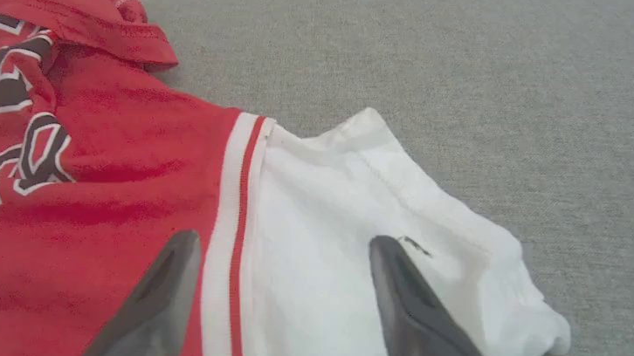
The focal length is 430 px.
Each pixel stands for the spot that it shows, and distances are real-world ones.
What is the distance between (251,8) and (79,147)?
0.570 feet

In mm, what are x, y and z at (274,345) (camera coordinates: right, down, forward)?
(-13, 54, 136)

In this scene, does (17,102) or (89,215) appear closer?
(89,215)

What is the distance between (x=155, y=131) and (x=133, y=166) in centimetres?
2.5

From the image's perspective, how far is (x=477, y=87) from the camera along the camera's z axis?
0.235 m

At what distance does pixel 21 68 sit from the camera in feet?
0.658

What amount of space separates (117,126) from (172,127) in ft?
0.096

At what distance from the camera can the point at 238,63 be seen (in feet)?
0.823

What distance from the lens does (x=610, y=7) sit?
31.0cm

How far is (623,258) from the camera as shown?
0.551ft

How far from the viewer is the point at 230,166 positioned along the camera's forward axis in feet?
0.582

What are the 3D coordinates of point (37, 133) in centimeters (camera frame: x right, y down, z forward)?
(-12.5, -2.0, 18.1)

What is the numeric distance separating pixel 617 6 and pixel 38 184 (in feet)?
1.200

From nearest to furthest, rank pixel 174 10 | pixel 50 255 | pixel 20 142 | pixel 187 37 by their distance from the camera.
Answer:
pixel 50 255, pixel 20 142, pixel 187 37, pixel 174 10

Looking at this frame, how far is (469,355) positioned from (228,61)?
0.218 meters

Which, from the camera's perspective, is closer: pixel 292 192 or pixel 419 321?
pixel 419 321

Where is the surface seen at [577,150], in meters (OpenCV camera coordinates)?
(0.116, -0.012, 0.205)

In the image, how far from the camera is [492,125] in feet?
0.707

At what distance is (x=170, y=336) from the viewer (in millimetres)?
77

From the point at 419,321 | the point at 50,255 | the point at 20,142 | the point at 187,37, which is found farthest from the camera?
the point at 187,37

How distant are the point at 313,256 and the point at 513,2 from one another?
0.253 metres

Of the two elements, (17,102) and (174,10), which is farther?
(174,10)

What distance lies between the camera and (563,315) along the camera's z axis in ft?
0.499
